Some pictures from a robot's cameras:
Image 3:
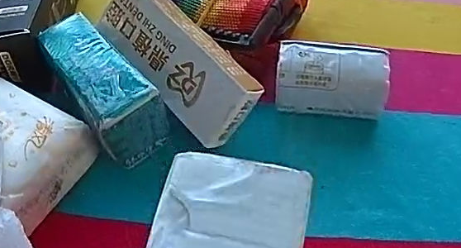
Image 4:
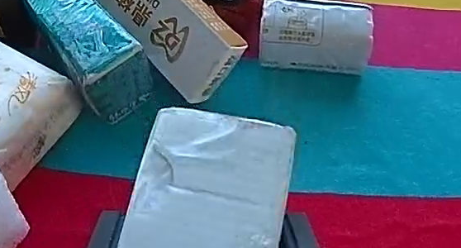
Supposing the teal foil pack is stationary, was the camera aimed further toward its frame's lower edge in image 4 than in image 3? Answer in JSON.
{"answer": "yes"}
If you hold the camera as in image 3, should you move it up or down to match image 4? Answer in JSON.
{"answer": "down"}
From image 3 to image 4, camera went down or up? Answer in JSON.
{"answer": "down"}
